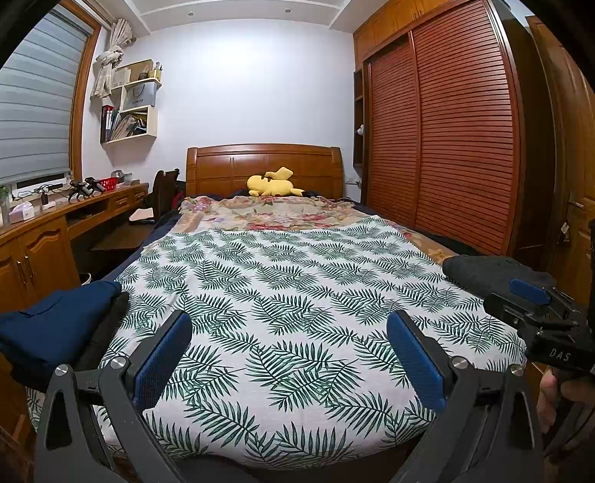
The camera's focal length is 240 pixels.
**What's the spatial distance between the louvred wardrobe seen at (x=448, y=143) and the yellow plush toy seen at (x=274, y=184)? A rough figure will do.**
about 134 cm

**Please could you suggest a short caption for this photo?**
A gripper's view of a tidy bedroom with warm wooden furniture and leafy bedding.

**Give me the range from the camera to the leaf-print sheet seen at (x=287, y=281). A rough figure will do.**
about 69 cm

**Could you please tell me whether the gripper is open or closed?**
The gripper is open, with a wide gap between its two jaws.

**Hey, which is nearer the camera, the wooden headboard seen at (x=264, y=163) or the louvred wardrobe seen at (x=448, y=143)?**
the louvred wardrobe

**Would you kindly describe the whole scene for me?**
This is a bedroom with a large bed in the middle, covered in a white sheet with green leaves, and a yellow plush toy lying near the headboard. A wooden desk with various small items runs along the left under a window with a grey blind, and a reddish-brown slatted wardrobe stands on the right. Dark folded clothes lie at the sides of the bed, and gripper jaws with blue pads are in the foreground, with a hand holding another device at the right edge.

